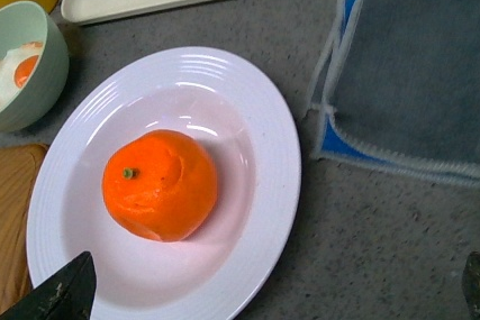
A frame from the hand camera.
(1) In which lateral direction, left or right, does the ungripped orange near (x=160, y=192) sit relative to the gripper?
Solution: left
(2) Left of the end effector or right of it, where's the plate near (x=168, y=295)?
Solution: left
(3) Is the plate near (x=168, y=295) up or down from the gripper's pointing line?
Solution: down
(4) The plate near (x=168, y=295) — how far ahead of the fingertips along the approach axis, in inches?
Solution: about 4.9 inches
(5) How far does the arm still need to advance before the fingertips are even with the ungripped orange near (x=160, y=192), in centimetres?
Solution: about 14.9 centimetres
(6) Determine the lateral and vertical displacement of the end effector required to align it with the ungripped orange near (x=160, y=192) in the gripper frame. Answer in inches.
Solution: left: 2.1 inches, down: 3.2 inches
